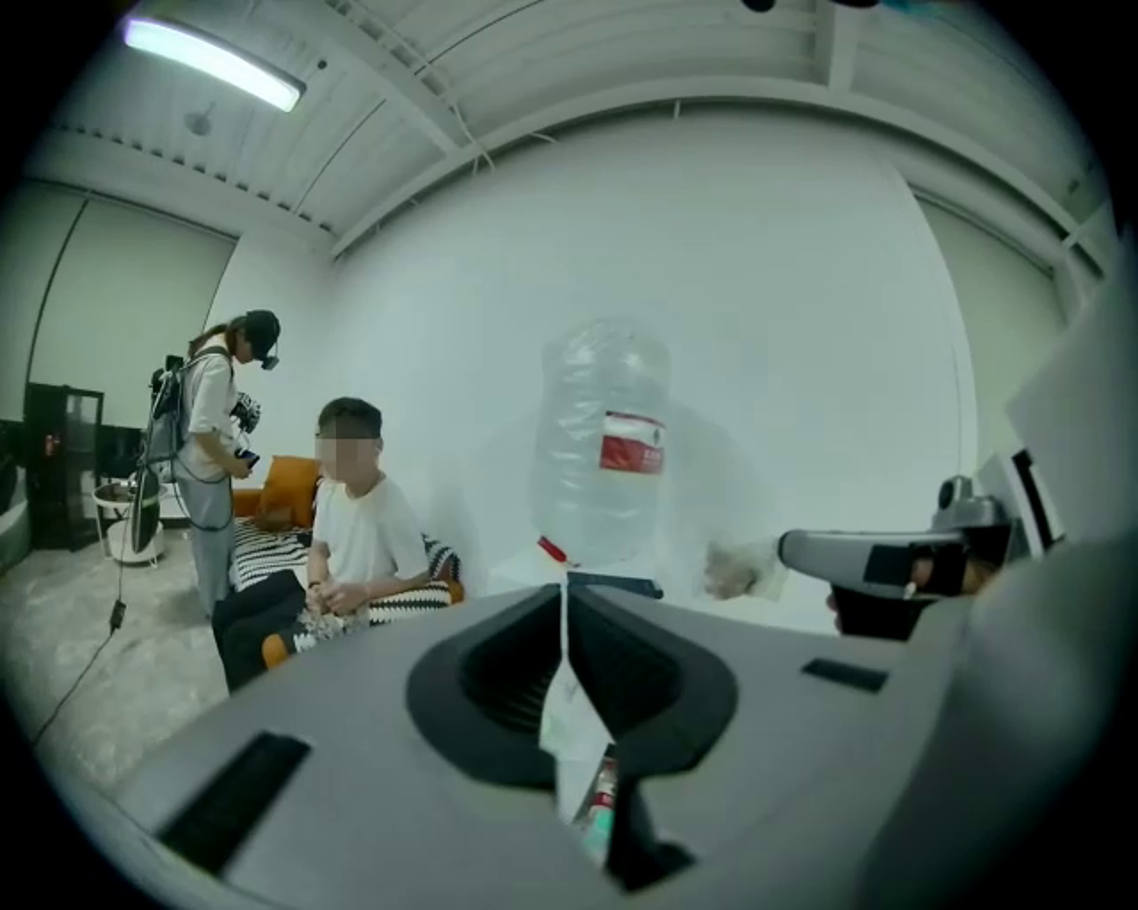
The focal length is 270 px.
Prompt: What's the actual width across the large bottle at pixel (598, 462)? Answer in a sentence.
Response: The width of the large bottle at pixel (598, 462) is 0.236 metres.

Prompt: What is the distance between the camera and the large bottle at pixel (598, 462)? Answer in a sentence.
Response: The large bottle at pixel (598, 462) is at a depth of 0.446 metres.

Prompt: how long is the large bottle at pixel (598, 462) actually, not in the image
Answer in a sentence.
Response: The real-world length of the large bottle at pixel (598, 462) comes to approximately 0.447 metres.

